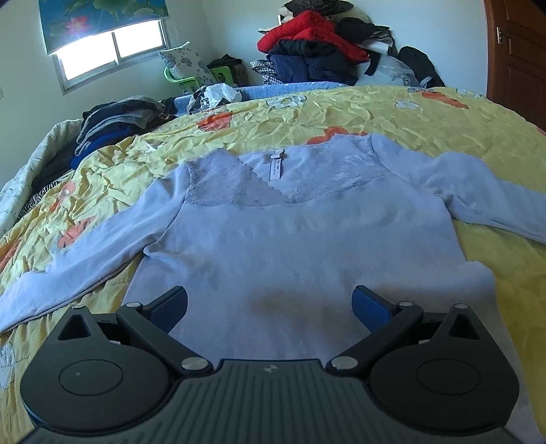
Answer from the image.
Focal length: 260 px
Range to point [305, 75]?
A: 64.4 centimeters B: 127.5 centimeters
B: 127.5 centimeters
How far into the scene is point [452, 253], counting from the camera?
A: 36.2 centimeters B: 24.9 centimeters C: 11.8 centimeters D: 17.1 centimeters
D: 17.1 centimeters
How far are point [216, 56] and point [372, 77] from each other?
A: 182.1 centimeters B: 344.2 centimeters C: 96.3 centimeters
A: 182.1 centimeters
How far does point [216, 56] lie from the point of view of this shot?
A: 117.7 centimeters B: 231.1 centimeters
B: 231.1 centimeters
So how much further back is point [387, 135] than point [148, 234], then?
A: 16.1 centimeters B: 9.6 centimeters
B: 9.6 centimeters
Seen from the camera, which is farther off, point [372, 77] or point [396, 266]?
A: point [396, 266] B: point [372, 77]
B: point [372, 77]
